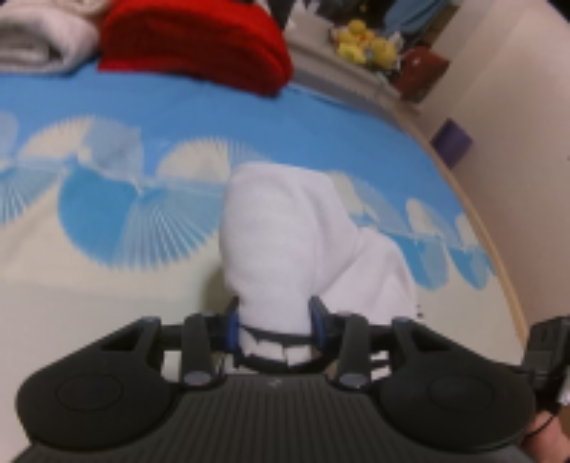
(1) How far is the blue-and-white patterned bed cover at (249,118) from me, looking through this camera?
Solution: 0.576m
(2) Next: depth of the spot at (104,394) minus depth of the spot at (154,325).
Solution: -0.042m
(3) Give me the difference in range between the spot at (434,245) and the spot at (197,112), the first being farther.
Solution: 0.082m
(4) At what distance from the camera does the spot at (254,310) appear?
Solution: 0.127m
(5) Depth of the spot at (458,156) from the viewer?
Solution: 1.134m
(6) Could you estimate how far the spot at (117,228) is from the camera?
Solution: 0.289m
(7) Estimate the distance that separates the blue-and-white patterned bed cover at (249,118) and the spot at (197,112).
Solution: 0.127m
